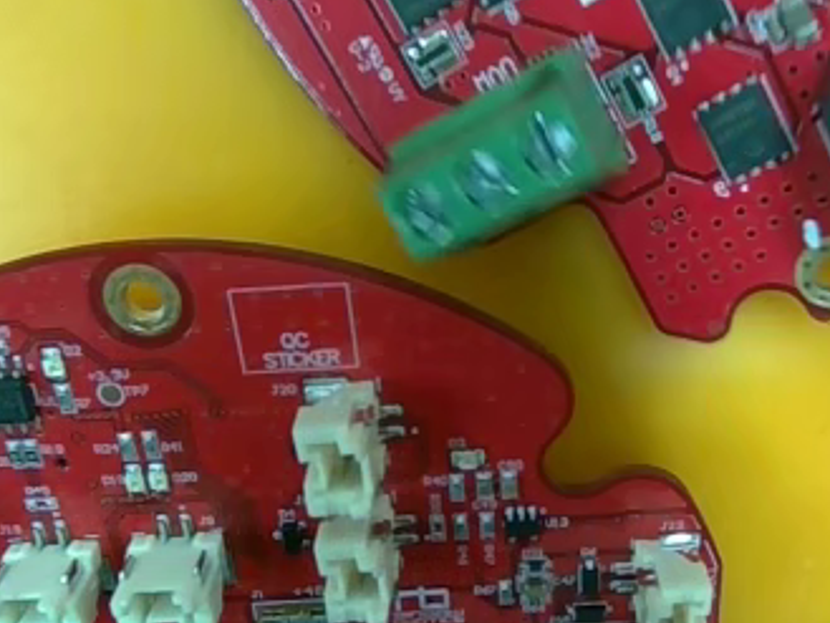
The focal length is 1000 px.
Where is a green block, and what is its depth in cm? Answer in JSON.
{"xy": [548, 134], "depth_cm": 6.7}
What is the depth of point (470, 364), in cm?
8.1
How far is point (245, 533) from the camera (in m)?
0.09
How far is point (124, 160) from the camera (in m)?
0.09
